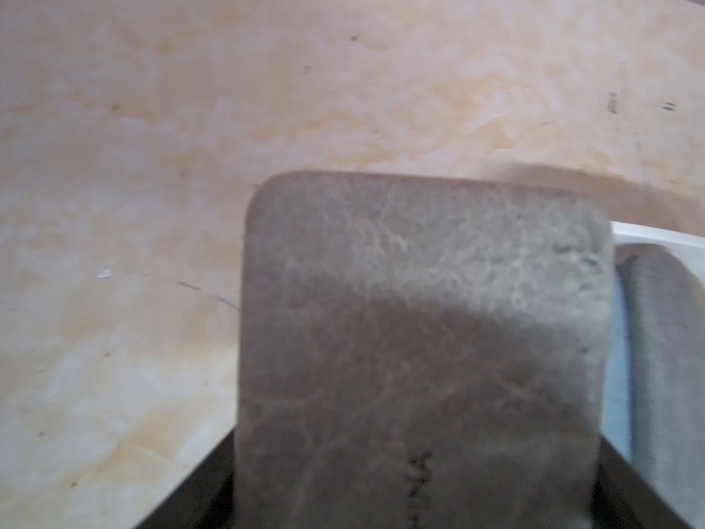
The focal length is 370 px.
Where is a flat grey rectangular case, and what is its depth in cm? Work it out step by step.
Pixel: (418, 341)
Edge pixels: (239, 354), (603, 368)
Apparent size = sqrt((603 - 239)^2 + (368 - 354)^2) = 364 px
Actual size: about 6.1 cm
Distance from the camera = focal length * actual size / apparent size = 370 * 6.1 / 364 = 6.2 cm
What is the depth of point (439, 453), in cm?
6.1
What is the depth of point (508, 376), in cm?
6.0
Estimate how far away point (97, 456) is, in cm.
20.2
